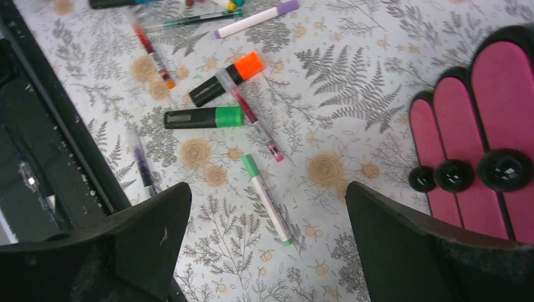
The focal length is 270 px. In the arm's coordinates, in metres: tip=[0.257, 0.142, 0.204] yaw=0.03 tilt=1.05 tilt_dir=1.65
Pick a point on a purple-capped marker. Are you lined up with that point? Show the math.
Purple-capped marker: at (254, 20)
Going straight down, the gripper lands at: (284, 195)
Gap right in the image ≈ -0.036 m
Gap up in the image ≈ 0.238 m
Image right, in the arm's axes = (cos(yaw), sin(yaw)) = (cos(0.03), sin(0.03)) = (1.000, 0.030)
Image up, in the arm's axes = (-sin(yaw), cos(yaw)) = (-0.030, 1.000)
Move = gap right × image right + gap up × image up = -0.036 × (1.000, 0.030) + 0.238 × (-0.030, 1.000) = (-0.043, 0.237) m
New position = tip + move = (0.257, 0.142) + (-0.043, 0.237) = (0.214, 0.379) m
Distance to move = √((-0.043)² + 0.237²) = 0.241 m
Lined up (within 0.02 m)? 0.241 ≥ 0.02, so no
